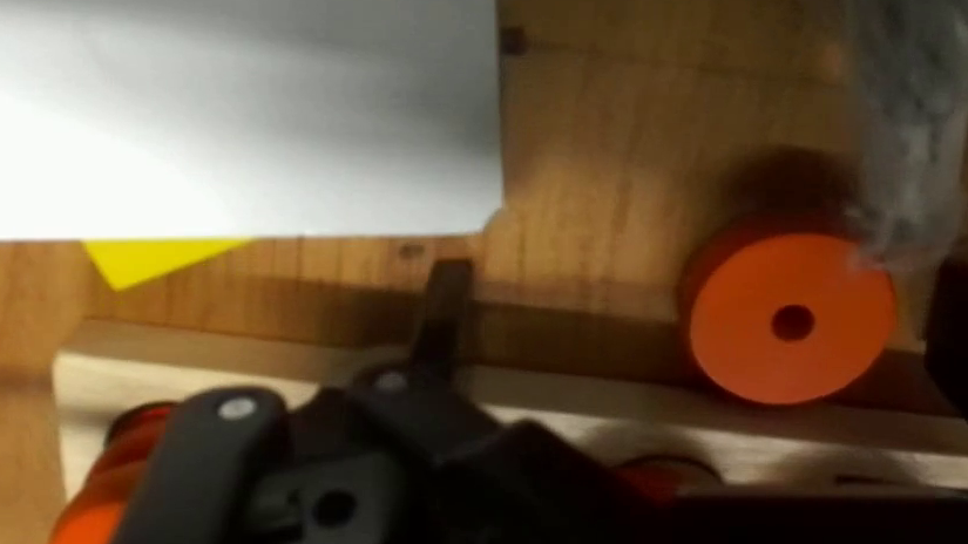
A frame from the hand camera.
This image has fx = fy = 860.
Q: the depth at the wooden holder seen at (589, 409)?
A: 0.154 m
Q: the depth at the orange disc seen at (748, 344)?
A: 0.147 m
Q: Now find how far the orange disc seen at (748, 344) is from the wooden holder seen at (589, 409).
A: 0.031 m
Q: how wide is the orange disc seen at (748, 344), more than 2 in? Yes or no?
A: No
